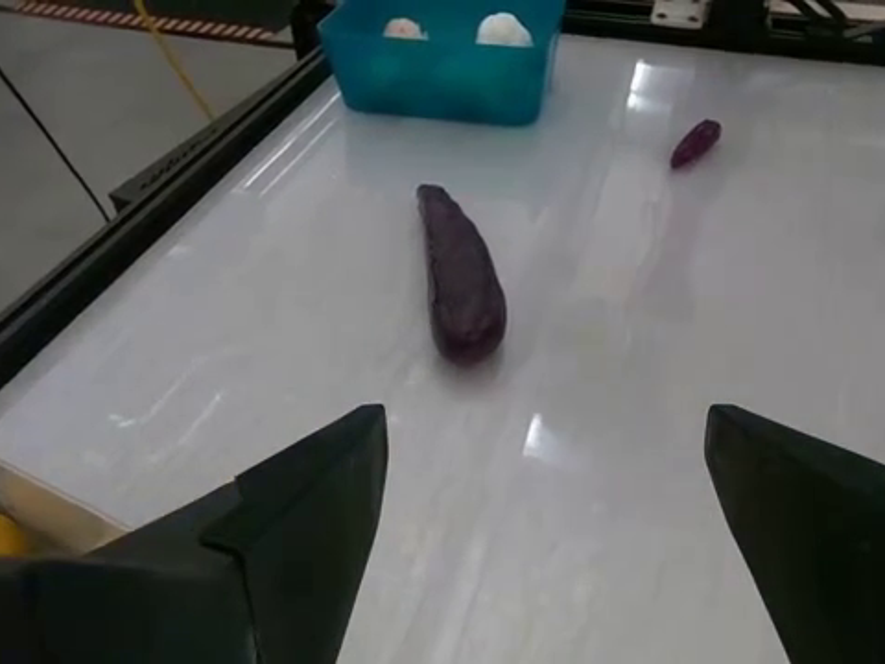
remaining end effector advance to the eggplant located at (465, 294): 20.4 cm.
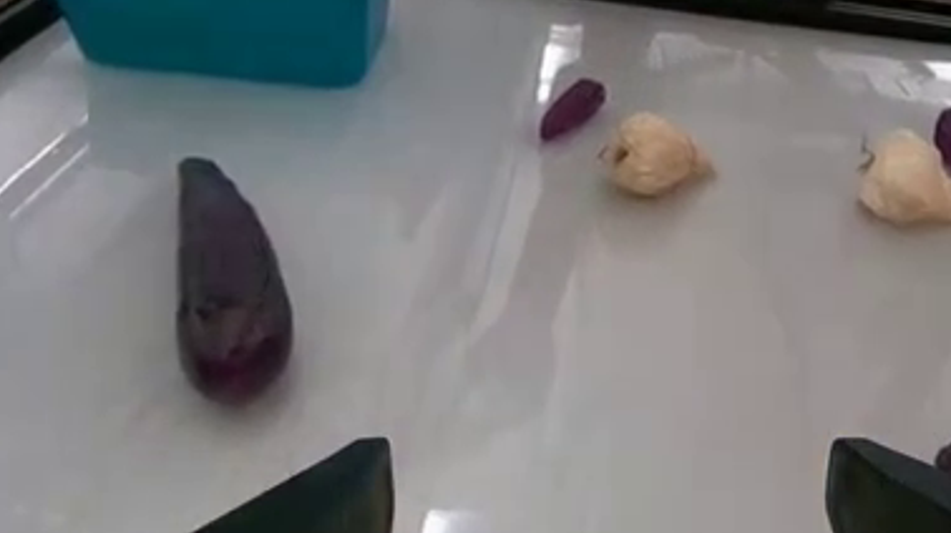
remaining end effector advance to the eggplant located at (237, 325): 17.4 cm.
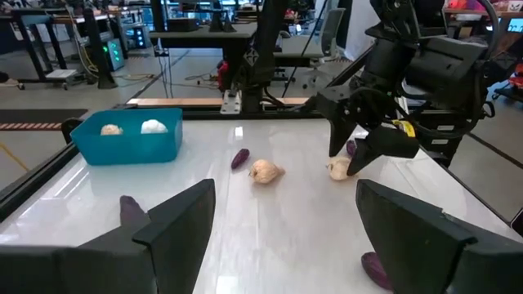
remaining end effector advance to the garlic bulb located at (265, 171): 30.8 cm.
